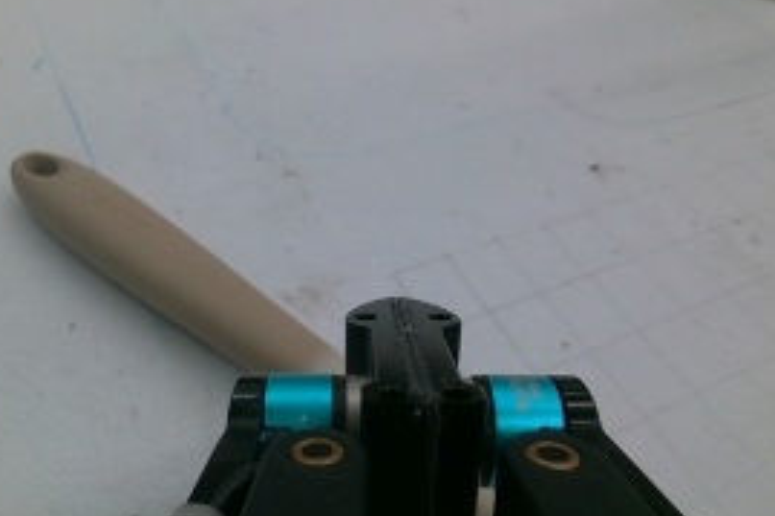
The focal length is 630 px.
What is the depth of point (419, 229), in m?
0.20
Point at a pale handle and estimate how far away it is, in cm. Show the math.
Position in the image: (136, 246)
Edges: (152, 303), (194, 241)
Span in the image = sqrt((194 - 152)^2 + (303 - 241)^2) = 75 px
Actual span ≈ 2.0 cm
Depth = focal length * actual span / span in the image = 630 * 2.0 / 75 = 16.8 cm
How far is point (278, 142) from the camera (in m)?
0.23
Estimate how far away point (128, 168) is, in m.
0.21
